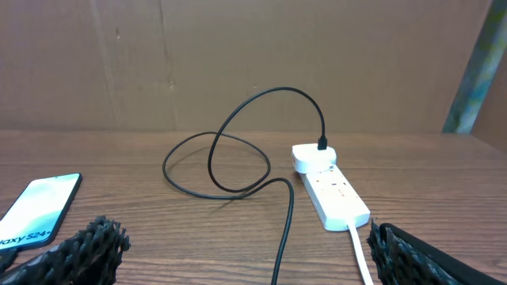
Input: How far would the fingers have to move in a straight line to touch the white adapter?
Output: 33.6 centimeters.
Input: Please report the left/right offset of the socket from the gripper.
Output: Right: 11.9 centimeters.
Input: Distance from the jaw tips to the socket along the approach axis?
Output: 24.4 centimeters.
